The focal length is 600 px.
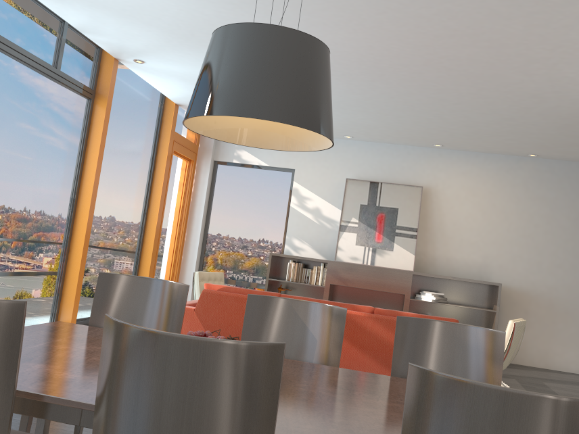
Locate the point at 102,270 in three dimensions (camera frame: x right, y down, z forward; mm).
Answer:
(-2374, 672, 7643)

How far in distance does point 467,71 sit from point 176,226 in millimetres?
5553

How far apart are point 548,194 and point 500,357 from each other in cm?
726

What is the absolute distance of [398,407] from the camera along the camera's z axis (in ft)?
6.75

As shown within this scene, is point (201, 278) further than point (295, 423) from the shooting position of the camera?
Yes

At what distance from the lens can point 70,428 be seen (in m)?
3.55

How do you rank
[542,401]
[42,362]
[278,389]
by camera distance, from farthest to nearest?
1. [42,362]
2. [278,389]
3. [542,401]

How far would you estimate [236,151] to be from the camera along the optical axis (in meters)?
10.1

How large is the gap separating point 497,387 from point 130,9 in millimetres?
4961

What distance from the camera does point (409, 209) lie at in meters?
9.29

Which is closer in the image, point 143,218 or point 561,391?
point 561,391

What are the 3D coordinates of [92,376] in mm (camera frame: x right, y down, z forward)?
(-626, 507, 1922)

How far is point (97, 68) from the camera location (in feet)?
22.4

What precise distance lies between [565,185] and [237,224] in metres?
5.19

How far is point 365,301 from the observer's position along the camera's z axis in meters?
8.83

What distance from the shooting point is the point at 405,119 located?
794 cm

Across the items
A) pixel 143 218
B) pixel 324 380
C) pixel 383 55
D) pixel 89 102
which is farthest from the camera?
pixel 143 218

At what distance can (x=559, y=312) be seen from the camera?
354 inches

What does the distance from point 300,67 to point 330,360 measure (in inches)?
54.8

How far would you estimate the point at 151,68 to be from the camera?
23.3 feet

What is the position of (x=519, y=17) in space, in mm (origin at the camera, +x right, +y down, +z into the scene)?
(1714, -1487, 4416)

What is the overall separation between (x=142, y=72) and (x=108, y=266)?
2.51 metres
